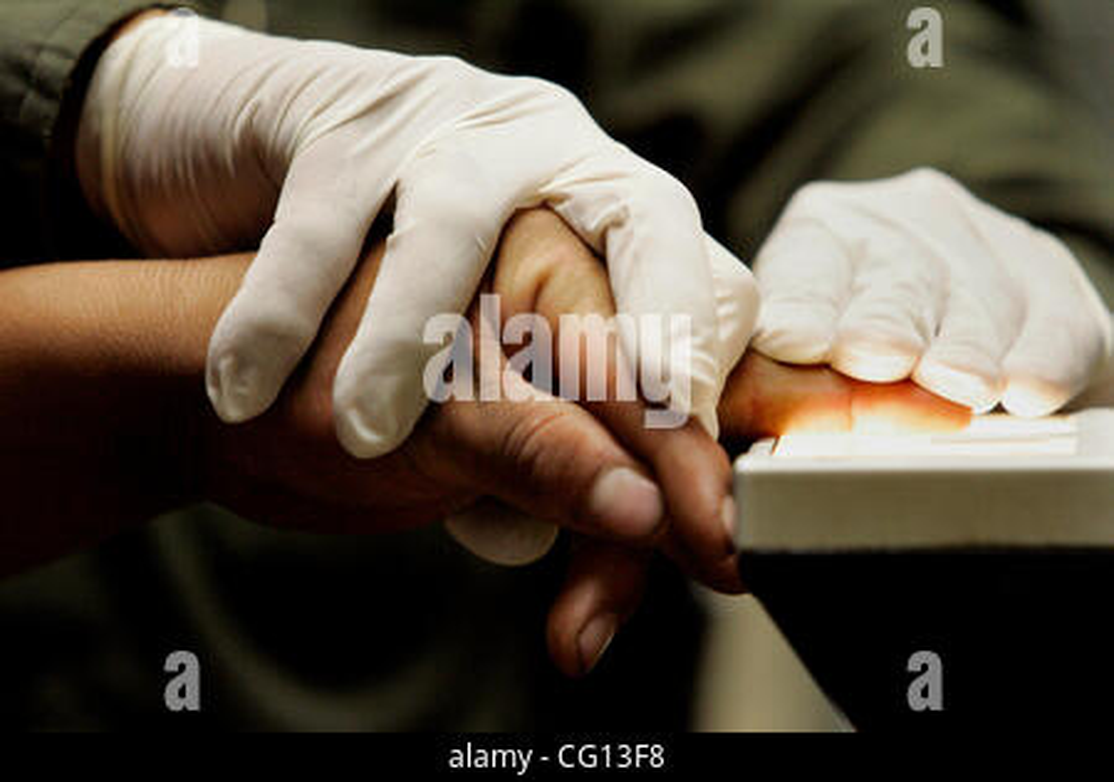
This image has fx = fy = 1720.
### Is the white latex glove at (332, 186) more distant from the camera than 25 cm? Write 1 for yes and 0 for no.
1

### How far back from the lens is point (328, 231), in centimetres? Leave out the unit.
39.0

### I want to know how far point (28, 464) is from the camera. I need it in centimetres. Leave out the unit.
45.2

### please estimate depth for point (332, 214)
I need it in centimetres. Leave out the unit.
39.3

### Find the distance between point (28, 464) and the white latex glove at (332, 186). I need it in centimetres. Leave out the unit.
12.2

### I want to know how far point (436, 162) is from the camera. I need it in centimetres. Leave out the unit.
39.3

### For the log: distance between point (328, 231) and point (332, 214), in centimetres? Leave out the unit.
0.5

